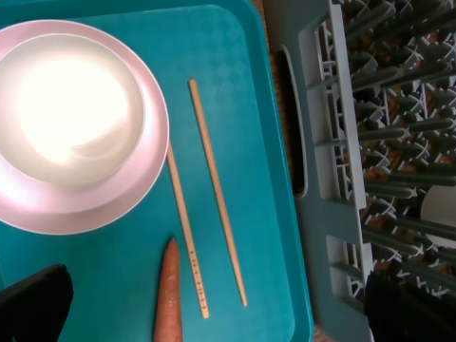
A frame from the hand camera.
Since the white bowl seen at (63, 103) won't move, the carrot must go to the left in the image to meet it.
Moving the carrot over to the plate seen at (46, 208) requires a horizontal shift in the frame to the left.
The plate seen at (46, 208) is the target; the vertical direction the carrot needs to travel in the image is up.
